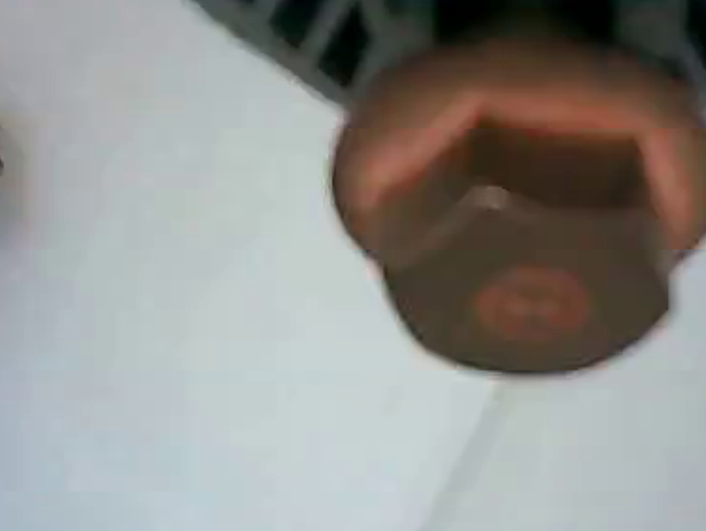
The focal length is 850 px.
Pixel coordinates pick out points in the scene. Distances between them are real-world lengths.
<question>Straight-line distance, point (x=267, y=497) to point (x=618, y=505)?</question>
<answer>100 millimeters</answer>
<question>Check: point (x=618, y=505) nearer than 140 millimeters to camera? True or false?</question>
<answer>false</answer>
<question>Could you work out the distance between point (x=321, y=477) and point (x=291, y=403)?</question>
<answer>23 millimeters</answer>
